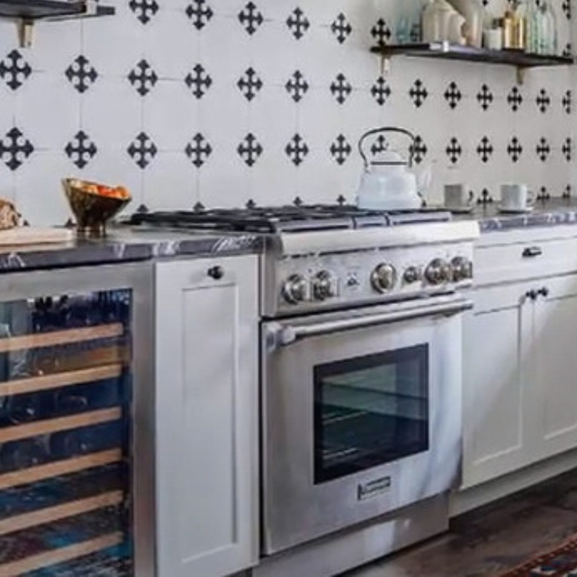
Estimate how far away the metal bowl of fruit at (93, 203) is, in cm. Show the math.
Opposite edges: (65, 197), (132, 198)
Actual size: about 15.7 cm
Size in the image = sqrt((132 - 65)^2 + (198 - 197)^2) = 67 px
Focal length: about 1240 px
Distance = focal length * actual size / size in the image = 1240 * 15.7 / 67 = 290.6 cm
